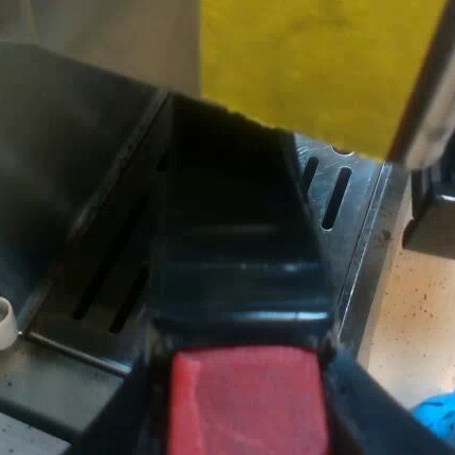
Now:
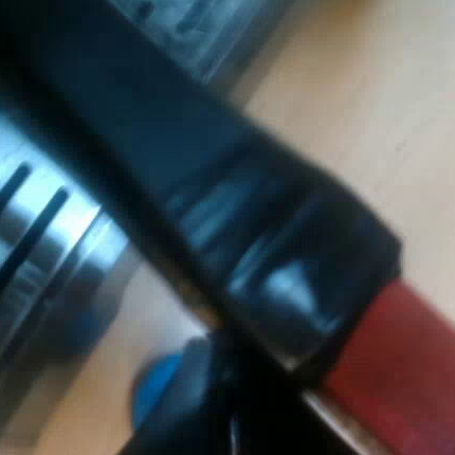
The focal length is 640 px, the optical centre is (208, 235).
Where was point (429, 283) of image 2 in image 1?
out of view
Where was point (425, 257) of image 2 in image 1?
out of view
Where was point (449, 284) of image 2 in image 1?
out of view
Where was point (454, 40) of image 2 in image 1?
out of view
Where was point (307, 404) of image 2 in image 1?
on the gripper
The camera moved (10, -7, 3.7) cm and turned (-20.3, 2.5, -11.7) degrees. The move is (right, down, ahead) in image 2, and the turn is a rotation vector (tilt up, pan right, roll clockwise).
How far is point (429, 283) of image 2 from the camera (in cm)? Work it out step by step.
Same point in image 1: out of view, so can't triangulate
Depth ≈ 30.0 cm
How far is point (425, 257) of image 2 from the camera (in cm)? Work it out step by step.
Same point in image 1: out of view, so can't triangulate
Depth ≈ 30.2 cm
